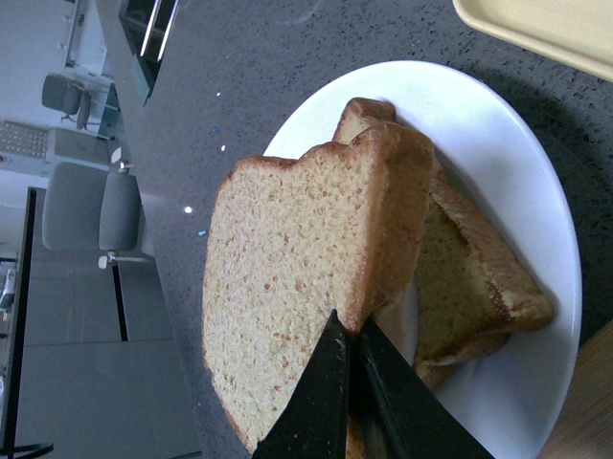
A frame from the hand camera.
### Estimate the distance from the camera to the surface at <199, 373>. [cm] Answer in JSON.
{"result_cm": 35.5}

### Please tell me the depth of the surface at <359, 15> as seen from the camera. [cm] Answer in JSON.
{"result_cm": 23.0}

### What's the spatial distance between the surface at <239, 266> and the surface at <402, 208> in cm? Answer in JSON.
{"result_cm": 8.3}

### what depth is the surface at <278, 282> at
[cm] Answer in JSON.
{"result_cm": 12.6}

### Is the surface at <497, 69> at a shallower depth than the surface at <402, 208>? Answer in JSON.
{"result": false}

